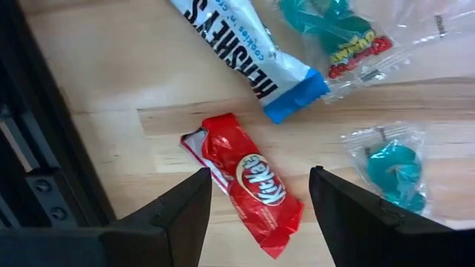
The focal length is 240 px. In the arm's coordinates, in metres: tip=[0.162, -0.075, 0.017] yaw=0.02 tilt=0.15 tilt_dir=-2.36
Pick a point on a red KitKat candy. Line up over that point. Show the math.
Red KitKat candy: pixel (249, 185)
Going straight down, the gripper lands at: (262, 158)
Gap right in the image ~ -0.006 m
Gap up in the image ~ -0.013 m
Image right, in the arm's axes = (cos(yaw), sin(yaw)) = (cos(0.02), sin(0.02)) = (1.000, 0.020)
Image up, in the arm's axes = (-sin(yaw), cos(yaw)) = (-0.020, 1.000)
Move = gap right * image right + gap up * image up = -0.006 * (1.000, 0.020) + (-0.013) * (-0.020, 1.000) = (-0.006, -0.013) m
New position = tip + move = (0.162, -0.075) + (-0.006, -0.013) = (0.156, -0.088) m
Distance to move = sqrt((-0.006)**2 + (-0.013)**2) = 0.014 m
Lined up already (within 0.02 m)? 0.014 < 0.02, so yes
